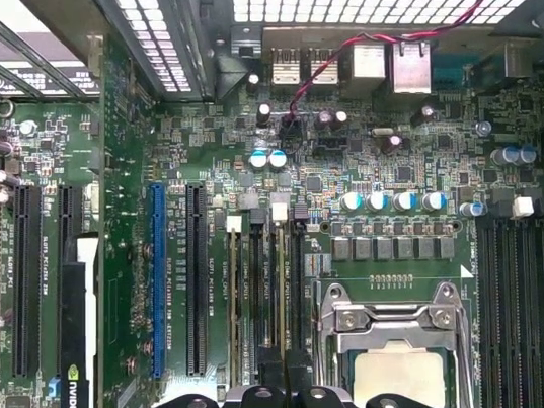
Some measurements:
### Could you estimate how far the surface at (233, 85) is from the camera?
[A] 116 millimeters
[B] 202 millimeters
B

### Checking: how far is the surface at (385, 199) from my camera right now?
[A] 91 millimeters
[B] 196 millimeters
B

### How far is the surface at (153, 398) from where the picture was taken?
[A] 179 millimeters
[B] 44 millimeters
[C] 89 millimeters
A

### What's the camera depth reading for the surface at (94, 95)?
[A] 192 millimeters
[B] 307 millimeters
A

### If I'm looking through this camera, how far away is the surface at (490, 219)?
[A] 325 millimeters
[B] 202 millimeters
B

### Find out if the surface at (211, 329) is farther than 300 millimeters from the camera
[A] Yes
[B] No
B

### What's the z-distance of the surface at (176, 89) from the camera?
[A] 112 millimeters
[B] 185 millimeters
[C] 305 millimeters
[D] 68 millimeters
B

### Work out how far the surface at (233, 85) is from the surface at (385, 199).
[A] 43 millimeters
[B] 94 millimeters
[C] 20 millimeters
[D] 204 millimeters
B

